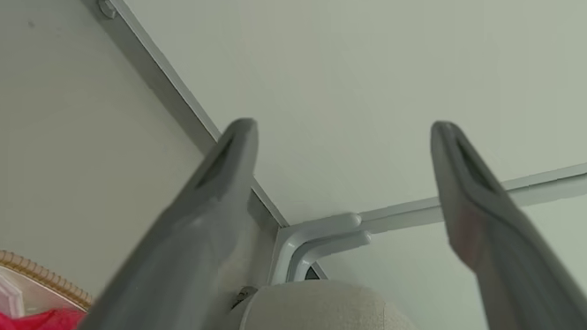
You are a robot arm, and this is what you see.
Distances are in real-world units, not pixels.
Operator: Please compute the straight-line distance between point (405, 171) and point (21, 132).
Robot: roughly 63 centimeters
Operator: How far does the camera sit from point (357, 183)?
Robot: roughly 87 centimeters
Operator: What distance separates point (259, 264) from the camera?
Robot: roughly 98 centimeters
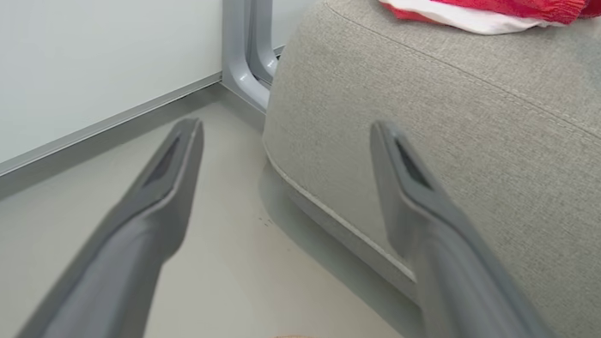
Operator: Please compute the straight-line distance between point (266, 145) and point (312, 270).
Robot: roughly 19 centimeters
Operator: How far does the camera sit from point (266, 145)?
Robot: roughly 54 centimeters
Operator: What distance separates point (385, 99) from the camera?
Robot: roughly 39 centimeters
